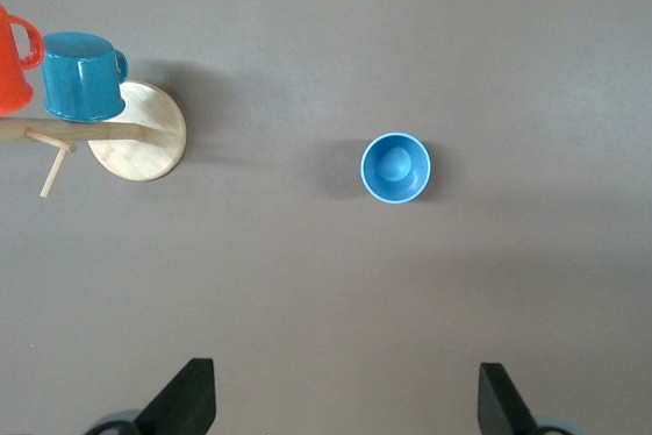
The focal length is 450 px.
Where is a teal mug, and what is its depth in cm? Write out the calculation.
Pixel: (83, 75)
Edges: (84, 33), (84, 121)
Size in the image = 121 - 33 = 88 px
Real size: about 9.0 cm
Distance from the camera = focal length * real size / size in the image = 450 * 9.0 / 88 = 46.0 cm
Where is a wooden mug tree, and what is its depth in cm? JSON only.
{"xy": [138, 133], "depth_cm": 58.7}
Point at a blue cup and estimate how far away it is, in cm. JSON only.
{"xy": [394, 166], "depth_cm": 60.8}
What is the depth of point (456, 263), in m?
0.634
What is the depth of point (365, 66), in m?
0.587
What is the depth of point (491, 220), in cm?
62.3
